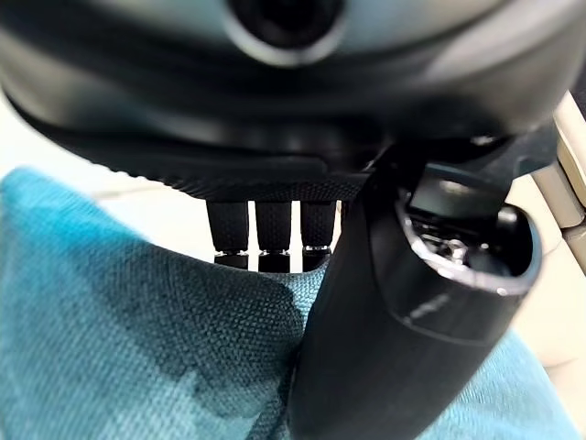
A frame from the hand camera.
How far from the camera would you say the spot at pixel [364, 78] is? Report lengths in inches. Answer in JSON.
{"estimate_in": 1.8}

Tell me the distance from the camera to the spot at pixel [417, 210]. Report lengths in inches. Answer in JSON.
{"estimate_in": 2.4}

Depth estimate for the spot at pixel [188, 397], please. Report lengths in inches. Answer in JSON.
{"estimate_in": 3.5}

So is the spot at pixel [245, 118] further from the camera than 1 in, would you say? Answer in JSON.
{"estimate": true}

